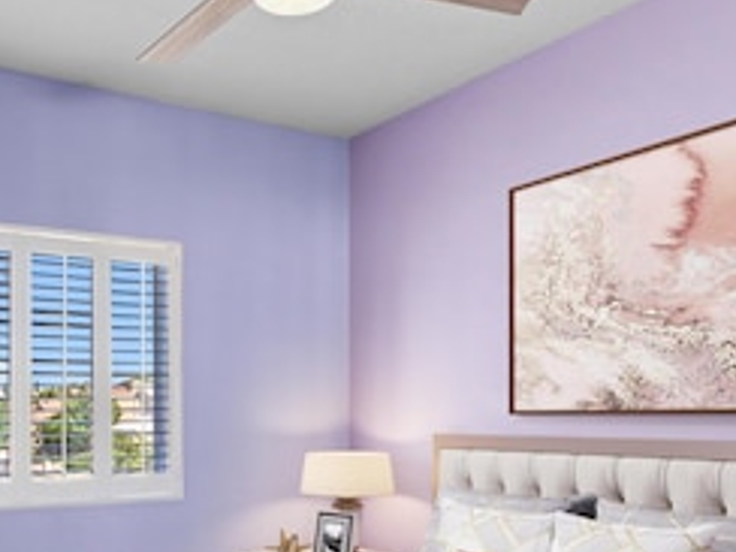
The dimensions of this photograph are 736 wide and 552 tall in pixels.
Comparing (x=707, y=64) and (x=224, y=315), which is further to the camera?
(x=224, y=315)

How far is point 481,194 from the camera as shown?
166 inches

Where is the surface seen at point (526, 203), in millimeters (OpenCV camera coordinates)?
(632, -273, 3949)

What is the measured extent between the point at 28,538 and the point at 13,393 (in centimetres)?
64

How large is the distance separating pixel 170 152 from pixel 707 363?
2584mm

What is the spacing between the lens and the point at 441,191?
4.44 metres

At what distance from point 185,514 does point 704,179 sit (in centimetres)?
264

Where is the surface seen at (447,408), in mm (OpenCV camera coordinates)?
(359, 626, 4267)

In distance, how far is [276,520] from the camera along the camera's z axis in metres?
4.56

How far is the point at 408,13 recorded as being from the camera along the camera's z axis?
3.61 metres

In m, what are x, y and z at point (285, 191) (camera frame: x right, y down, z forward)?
(-0.44, -0.41, 4.84)

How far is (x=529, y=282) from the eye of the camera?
3890 millimetres

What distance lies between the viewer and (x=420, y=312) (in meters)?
4.50

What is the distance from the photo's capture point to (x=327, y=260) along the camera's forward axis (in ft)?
16.2

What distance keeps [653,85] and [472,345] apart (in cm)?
129

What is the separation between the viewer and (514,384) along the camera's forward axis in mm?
3908

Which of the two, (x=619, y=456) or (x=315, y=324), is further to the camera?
(x=315, y=324)

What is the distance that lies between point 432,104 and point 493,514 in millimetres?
2114

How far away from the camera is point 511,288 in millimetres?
3982

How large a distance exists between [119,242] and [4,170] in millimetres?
591

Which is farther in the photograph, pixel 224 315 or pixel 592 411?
pixel 224 315
